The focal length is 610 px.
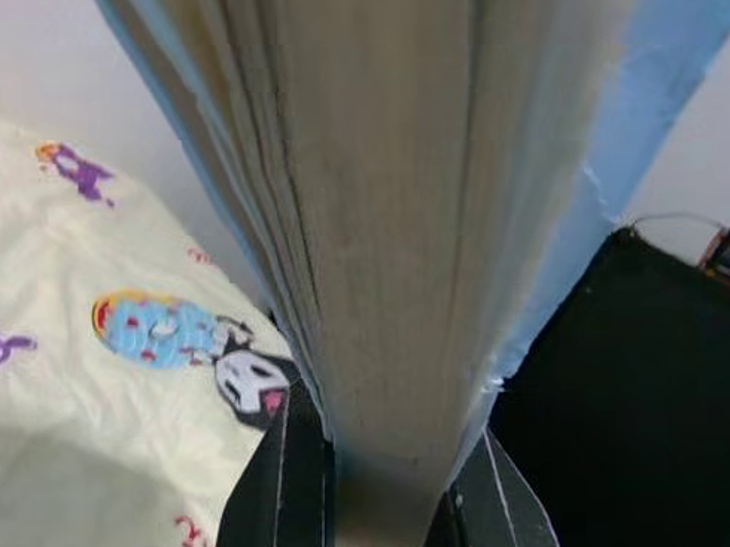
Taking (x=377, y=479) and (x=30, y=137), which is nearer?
(x=377, y=479)

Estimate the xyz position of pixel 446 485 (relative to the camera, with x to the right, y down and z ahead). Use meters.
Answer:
(0.010, 0.025, 0.073)

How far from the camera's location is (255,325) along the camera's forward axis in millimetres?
785

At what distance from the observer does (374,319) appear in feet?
0.20

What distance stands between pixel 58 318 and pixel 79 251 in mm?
169

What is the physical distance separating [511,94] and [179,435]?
1.579ft

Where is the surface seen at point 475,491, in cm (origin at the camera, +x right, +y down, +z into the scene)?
(1.3, 2.6, 7.2)

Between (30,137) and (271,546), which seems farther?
(30,137)

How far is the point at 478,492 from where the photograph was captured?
0.07 m

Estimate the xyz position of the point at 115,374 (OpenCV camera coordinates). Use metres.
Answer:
(-0.214, 0.086, 0.510)

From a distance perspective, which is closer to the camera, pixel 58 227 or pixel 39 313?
pixel 39 313

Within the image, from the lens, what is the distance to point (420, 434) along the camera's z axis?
0.07 metres

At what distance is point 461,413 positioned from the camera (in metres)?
0.07

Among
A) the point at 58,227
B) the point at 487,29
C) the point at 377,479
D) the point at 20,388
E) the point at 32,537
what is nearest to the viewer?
the point at 487,29

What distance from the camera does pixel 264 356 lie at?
0.71 m

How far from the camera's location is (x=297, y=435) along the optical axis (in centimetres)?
7.8

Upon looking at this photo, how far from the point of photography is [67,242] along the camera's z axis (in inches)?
27.11

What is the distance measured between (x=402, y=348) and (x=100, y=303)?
0.61m

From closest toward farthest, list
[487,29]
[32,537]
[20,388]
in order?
[487,29]
[32,537]
[20,388]

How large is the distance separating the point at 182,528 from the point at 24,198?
50.7 centimetres

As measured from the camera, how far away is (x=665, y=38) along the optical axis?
50 mm

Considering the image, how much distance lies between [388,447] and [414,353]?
0.048 ft
